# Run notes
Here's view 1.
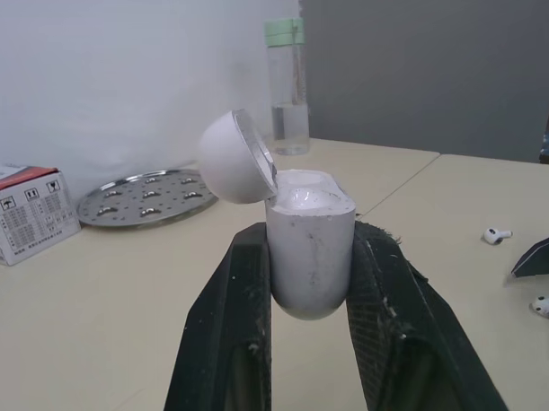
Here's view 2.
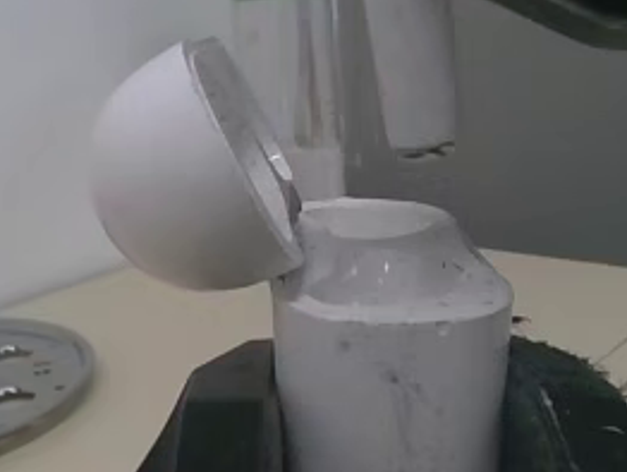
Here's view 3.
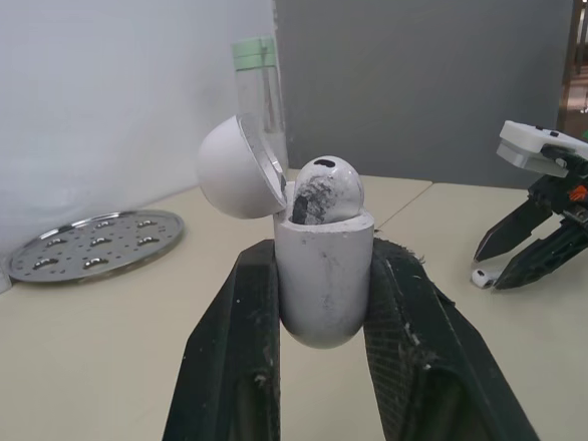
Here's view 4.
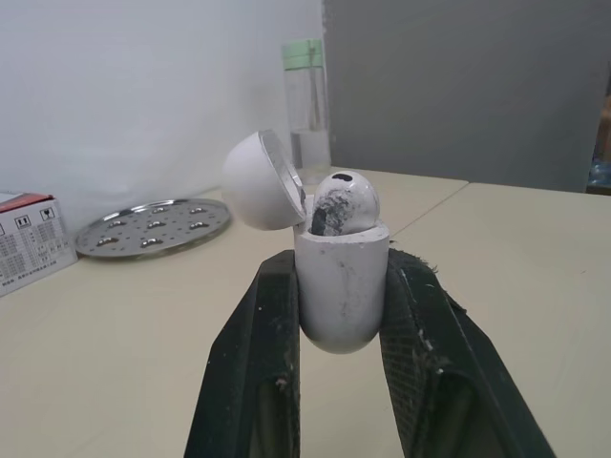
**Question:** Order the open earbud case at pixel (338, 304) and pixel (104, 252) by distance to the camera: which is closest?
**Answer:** the open earbud case at pixel (338, 304)

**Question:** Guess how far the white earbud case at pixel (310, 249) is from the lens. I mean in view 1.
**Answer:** 75 mm

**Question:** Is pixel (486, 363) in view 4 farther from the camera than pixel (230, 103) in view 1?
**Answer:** no

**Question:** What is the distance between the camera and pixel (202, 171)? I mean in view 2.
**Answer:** 74 mm

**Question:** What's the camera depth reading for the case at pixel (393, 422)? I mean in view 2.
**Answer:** 76 mm

